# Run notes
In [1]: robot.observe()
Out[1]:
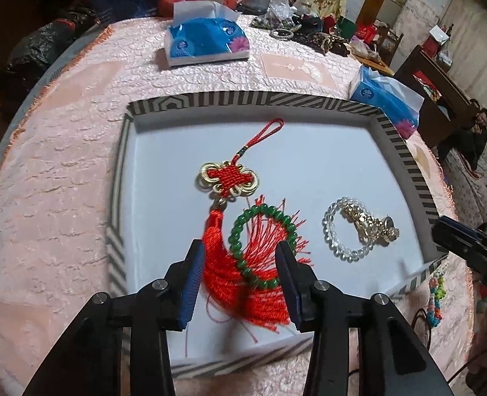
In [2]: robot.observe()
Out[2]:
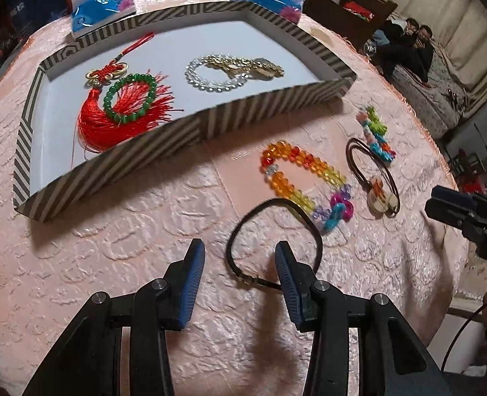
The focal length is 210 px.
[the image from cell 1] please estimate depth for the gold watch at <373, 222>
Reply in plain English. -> The camera sees the gold watch at <373, 222> at a depth of 18.3 cm.
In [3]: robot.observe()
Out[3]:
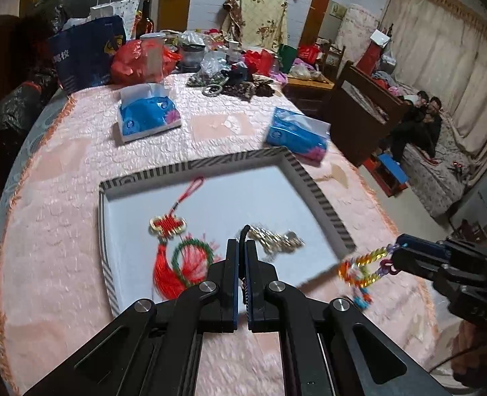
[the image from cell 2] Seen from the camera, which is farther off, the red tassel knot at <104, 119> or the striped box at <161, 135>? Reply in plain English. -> As for the red tassel knot at <104, 119> and the striped box at <161, 135>, the farther away is the red tassel knot.
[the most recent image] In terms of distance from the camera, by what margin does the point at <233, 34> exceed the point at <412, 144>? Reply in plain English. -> Along the optical axis, the point at <233, 34> is offset behind the point at <412, 144> by 32.0 cm.
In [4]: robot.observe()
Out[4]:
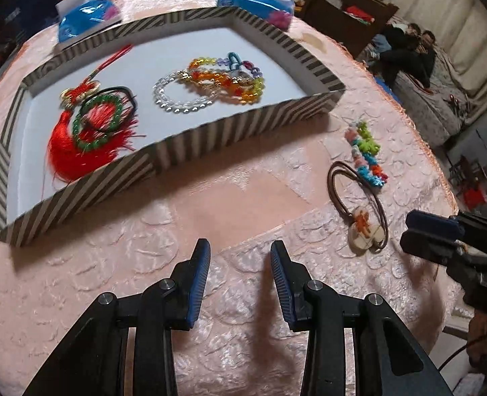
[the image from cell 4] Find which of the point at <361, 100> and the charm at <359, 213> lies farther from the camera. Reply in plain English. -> Between the point at <361, 100> and the charm at <359, 213>, the greater distance from the camera belongs to the point at <361, 100>.
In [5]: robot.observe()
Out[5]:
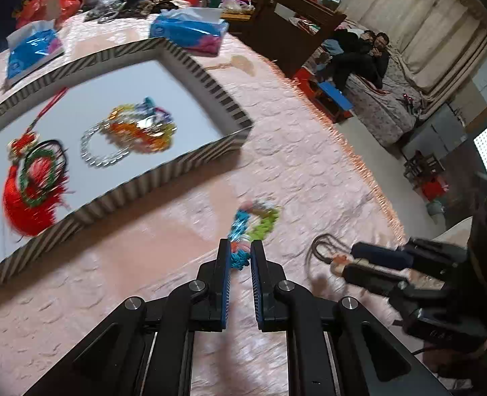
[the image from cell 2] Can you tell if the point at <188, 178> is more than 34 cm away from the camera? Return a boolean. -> false
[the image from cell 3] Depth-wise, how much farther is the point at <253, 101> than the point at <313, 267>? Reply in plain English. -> The range offset of the point at <253, 101> beyond the point at <313, 267> is 27.7 cm.
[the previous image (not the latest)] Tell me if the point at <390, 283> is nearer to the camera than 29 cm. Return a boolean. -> true
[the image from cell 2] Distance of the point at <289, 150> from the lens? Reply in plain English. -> The distance between the lens and the point at <289, 150> is 16.0 cm.
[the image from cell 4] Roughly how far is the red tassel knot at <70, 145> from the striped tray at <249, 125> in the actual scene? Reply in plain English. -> Measured in 3D, the distance from the red tassel knot at <70, 145> to the striped tray at <249, 125> is 15.2 cm.
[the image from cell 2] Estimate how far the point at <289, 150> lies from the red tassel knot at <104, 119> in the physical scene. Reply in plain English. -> The distance separating the red tassel knot at <104, 119> and the point at <289, 150> is roughly 15.9 cm.
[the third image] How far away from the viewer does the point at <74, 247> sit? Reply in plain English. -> Relative to the camera, the point at <74, 247> sits at a depth of 22.1 cm.
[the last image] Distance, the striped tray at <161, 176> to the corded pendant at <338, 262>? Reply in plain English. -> The direct distance between the striped tray at <161, 176> and the corded pendant at <338, 262> works out to 16.5 cm.
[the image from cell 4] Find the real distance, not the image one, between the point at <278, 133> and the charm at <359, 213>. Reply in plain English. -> Measured in 3D, the distance from the point at <278, 133> to the charm at <359, 213> is 9.5 cm.
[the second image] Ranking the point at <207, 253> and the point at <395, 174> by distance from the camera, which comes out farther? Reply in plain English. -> Of the two, the point at <207, 253> and the point at <395, 174>, the farther is the point at <395, 174>.
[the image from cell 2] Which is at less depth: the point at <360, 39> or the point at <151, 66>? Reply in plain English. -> Of the point at <151, 66> and the point at <360, 39>, the one nearer the lens is the point at <151, 66>.
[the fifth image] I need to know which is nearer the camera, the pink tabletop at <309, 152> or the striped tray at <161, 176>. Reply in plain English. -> Of the pink tabletop at <309, 152> and the striped tray at <161, 176>, the shallower in depth is the striped tray.
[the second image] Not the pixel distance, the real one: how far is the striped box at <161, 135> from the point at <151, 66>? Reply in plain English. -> Measured point to point, the striped box at <161, 135> and the point at <151, 66> are 12.7 cm apart.
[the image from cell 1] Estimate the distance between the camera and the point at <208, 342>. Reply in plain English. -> From the lens, the point at <208, 342> is about 12.3 cm away.
